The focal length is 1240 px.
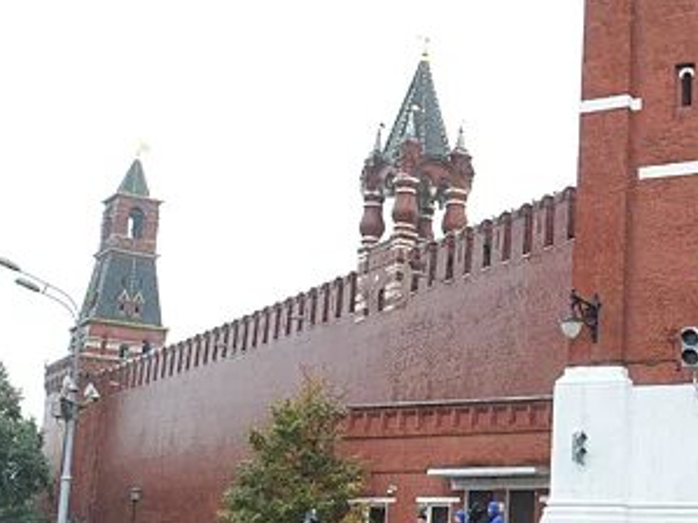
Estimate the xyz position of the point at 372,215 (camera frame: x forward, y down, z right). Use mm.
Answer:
(41152, -1498, 824)

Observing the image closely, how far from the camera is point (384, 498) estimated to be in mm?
23746

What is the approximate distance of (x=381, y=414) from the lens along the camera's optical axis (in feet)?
79.5

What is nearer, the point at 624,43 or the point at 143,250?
the point at 624,43

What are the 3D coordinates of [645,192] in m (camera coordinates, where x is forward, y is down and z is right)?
(17.76, -1.01, 4.34)

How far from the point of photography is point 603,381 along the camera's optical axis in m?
17.2

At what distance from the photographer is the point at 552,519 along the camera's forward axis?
1688cm

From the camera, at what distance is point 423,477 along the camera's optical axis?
2327cm

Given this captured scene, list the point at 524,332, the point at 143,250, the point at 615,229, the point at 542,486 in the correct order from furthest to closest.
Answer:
the point at 143,250, the point at 524,332, the point at 542,486, the point at 615,229

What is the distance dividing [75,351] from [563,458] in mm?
8429

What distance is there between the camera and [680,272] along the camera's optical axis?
676 inches

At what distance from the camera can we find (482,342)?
2814cm

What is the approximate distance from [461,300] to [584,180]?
37.4 ft

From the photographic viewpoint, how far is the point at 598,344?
57.1 ft

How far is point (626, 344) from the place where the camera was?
17.4 meters

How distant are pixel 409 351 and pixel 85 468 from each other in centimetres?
2246

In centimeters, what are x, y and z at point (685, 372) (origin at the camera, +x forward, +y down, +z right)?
(1666, 155, 463)

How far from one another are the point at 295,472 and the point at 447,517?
398 centimetres

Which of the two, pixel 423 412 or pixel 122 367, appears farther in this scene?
pixel 122 367

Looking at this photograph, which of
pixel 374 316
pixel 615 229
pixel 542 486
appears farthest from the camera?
pixel 374 316

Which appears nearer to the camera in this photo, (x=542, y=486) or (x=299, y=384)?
(x=542, y=486)

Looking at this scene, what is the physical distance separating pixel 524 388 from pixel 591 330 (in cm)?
870

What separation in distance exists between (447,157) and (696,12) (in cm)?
2284
